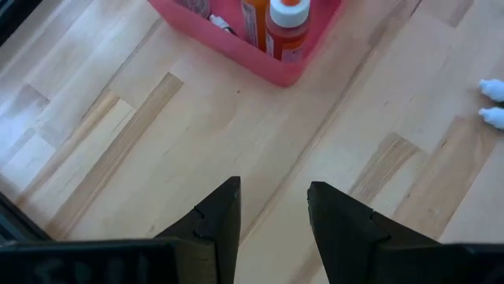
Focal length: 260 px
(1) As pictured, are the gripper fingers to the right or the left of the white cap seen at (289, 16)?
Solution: Left.
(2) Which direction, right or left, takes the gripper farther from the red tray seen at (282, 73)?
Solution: Left.
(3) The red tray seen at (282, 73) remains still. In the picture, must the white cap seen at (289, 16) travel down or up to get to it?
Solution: Down.
